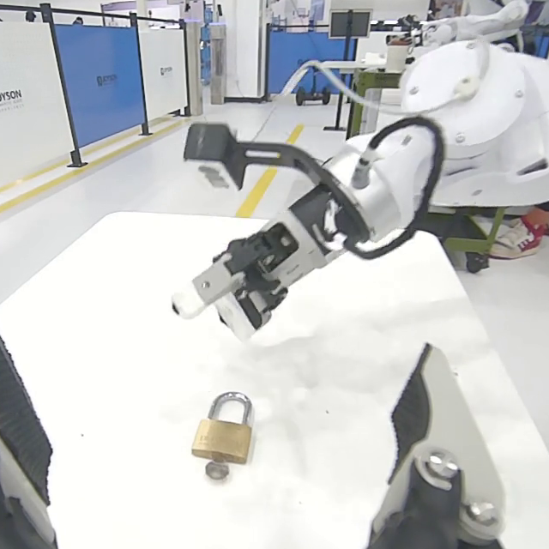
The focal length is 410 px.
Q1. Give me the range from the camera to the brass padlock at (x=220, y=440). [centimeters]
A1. 32.9 cm.

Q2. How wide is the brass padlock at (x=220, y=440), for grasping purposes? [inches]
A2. 1.7 in.

